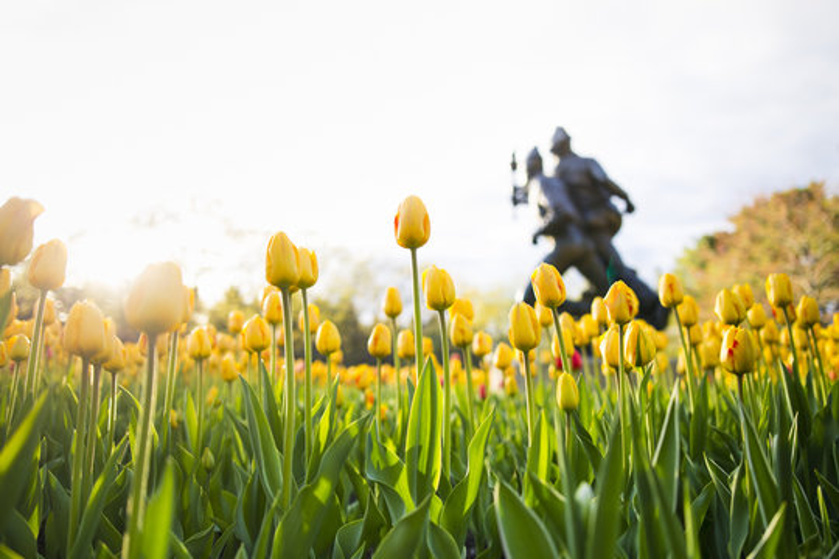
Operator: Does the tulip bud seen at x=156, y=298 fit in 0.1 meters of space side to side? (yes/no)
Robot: Yes
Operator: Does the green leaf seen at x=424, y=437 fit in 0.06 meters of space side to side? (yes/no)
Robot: Yes
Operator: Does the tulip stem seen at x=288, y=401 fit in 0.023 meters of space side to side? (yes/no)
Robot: Yes
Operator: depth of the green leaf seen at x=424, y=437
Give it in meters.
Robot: About 0.821 meters
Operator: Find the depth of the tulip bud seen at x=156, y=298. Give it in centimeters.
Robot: About 58.9 centimeters
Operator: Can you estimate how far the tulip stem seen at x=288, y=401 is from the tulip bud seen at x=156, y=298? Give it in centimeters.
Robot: About 19.1 centimeters
